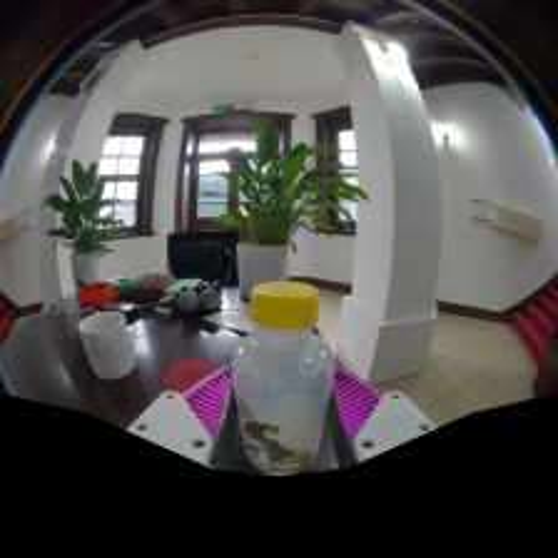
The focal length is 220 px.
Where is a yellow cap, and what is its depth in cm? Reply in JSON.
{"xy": [277, 305], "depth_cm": 9.8}
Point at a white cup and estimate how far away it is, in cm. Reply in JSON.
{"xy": [105, 337], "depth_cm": 21.4}
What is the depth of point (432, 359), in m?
1.324
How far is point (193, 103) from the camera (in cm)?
262.8
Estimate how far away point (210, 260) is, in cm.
102.3
